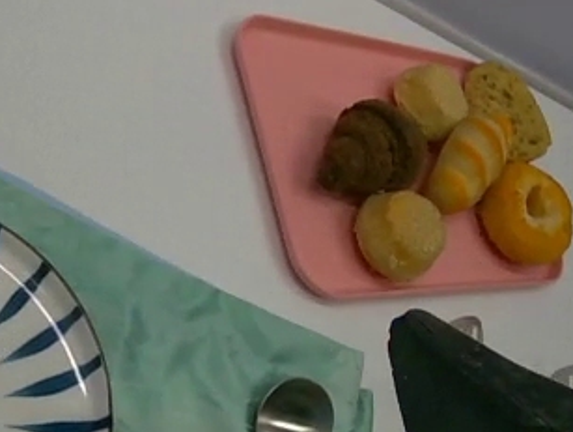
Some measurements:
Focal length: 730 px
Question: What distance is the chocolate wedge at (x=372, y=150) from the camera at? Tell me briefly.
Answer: In this image, the depth of the chocolate wedge at (x=372, y=150) is roughly 20.0 in.

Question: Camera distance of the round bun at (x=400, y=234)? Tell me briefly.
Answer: From the lens, the round bun at (x=400, y=234) is about 19.4 in away.

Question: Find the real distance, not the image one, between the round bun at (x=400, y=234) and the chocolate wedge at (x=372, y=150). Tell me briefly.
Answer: distance from the round bun at (x=400, y=234) to the chocolate wedge at (x=372, y=150) is roughly 2.4 in

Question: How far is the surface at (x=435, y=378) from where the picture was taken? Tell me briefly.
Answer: From where the picture was taken, the surface at (x=435, y=378) is about 5.0 in away.

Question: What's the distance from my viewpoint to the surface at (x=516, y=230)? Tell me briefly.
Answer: Relative to the camera, the surface at (x=516, y=230) sits at a depth of 23.6 in.

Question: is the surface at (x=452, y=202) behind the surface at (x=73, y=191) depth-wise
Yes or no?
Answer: Yes.

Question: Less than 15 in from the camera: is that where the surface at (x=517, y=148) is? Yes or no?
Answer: No.

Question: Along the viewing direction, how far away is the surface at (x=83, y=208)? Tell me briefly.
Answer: The depth of the surface at (x=83, y=208) is 15.6 in.

